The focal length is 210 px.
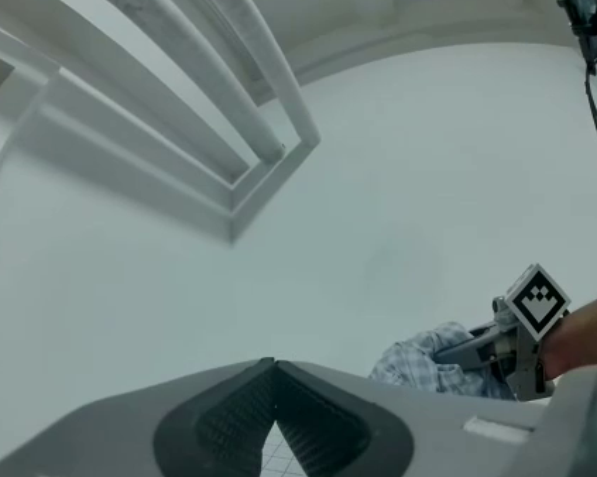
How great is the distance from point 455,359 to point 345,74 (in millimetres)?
1512

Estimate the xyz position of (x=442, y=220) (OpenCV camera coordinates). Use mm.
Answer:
(538, -73, 733)

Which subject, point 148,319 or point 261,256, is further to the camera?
point 261,256

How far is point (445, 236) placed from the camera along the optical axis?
0.71 meters

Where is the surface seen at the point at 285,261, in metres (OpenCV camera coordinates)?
(-0.054, 0.101, 0.917)

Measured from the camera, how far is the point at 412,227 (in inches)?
30.19

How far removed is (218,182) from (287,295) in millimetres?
695

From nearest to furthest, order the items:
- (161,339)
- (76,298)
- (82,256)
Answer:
(76,298) < (82,256) < (161,339)

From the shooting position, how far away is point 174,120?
30.92 inches

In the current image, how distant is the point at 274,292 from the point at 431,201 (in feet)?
2.41

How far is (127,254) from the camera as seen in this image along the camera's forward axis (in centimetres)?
52.5

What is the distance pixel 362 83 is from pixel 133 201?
1291 mm

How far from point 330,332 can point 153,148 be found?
3.278 feet

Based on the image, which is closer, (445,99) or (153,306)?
(153,306)

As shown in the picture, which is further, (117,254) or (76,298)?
(117,254)

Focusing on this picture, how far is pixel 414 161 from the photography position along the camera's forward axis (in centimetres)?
84.3

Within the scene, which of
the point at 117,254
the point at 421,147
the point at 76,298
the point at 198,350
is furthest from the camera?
the point at 421,147

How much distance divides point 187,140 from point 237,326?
91.8cm

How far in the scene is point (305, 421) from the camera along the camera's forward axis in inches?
2.94

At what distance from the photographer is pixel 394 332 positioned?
67.5cm

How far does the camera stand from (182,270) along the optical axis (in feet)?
2.36

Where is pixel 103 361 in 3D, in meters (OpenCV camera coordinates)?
(-0.497, 0.313, 0.361)

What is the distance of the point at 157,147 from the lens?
0.73m
